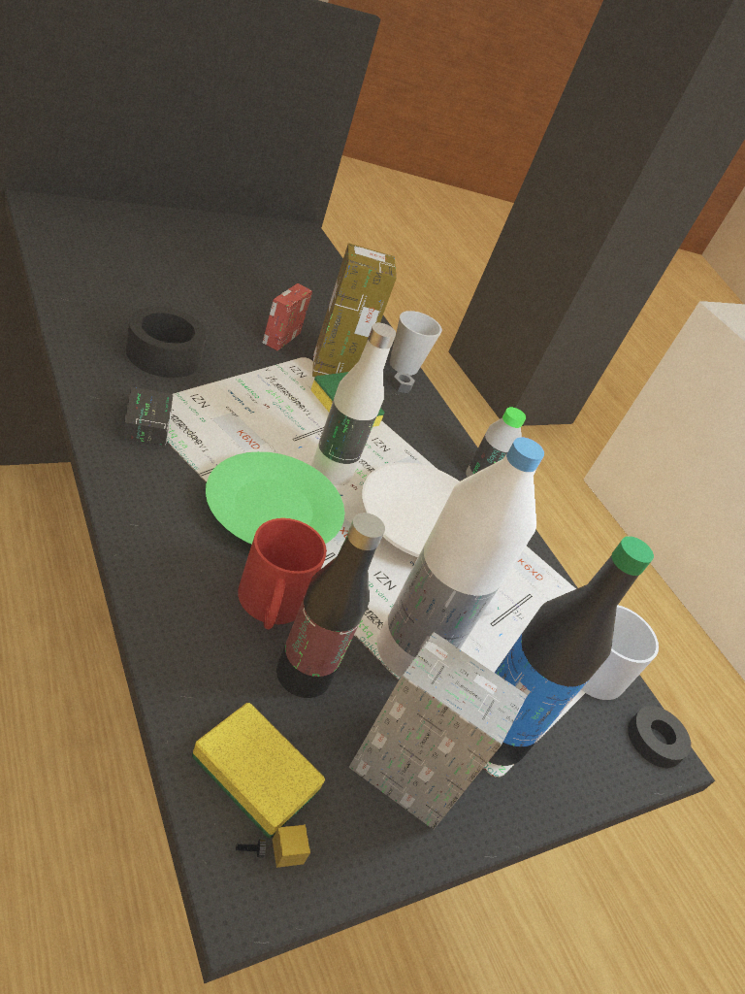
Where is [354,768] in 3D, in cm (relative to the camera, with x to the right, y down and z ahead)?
(-1.8, 26.6, 78.3)

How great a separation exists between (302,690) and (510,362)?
1.877 metres

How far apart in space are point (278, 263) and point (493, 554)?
0.940 meters

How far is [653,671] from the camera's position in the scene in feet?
6.460

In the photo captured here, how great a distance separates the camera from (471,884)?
4.694 ft

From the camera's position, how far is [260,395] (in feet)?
3.869

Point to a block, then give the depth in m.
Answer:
(291,845), 0.689 m

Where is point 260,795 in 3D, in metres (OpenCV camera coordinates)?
(-0.100, 0.266, 0.712)

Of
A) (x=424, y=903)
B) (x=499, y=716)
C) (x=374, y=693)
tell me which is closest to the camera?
(x=499, y=716)

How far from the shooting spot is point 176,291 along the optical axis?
51.83 inches

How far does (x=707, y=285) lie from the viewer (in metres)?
4.170

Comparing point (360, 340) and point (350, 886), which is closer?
point (350, 886)

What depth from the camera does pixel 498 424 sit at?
1.136 meters

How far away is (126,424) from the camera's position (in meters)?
1.007

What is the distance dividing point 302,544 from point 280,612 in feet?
0.270

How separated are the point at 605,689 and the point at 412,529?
1.025ft

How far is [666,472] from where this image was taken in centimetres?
220.3

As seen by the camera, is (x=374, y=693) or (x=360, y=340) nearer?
(x=374, y=693)
